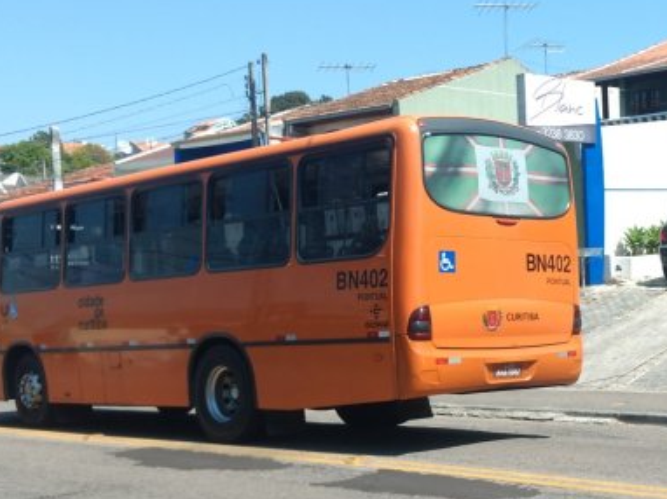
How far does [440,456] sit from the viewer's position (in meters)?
10.4

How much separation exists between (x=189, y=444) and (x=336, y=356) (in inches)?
96.8

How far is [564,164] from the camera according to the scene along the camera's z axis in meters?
12.0

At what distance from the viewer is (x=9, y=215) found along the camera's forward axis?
50.7 ft

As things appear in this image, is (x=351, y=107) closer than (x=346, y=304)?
No

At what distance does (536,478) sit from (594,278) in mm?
16194

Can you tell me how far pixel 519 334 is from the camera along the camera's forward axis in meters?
11.0

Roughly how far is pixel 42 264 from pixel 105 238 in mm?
1596

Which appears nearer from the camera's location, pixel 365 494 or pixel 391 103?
pixel 365 494

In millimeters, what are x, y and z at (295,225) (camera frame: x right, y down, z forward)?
(-383, -239, 11172)

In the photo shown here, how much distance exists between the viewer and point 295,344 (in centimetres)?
1101

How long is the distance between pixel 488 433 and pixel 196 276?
12.3 ft

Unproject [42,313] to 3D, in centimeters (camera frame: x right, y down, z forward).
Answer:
(-391, 86, 1460)

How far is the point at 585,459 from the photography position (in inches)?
389

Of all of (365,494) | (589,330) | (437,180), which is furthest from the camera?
(589,330)

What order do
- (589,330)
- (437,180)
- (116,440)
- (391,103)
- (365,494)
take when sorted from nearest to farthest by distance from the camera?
1. (365,494)
2. (437,180)
3. (116,440)
4. (589,330)
5. (391,103)

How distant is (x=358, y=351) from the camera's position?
34.2 feet

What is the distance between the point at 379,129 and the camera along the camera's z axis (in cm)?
1053

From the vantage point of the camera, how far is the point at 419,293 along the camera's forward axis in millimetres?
10127

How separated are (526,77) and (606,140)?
14.9ft

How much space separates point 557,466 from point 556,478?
686 millimetres

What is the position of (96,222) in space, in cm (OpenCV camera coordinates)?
(-299, -34, 1377)
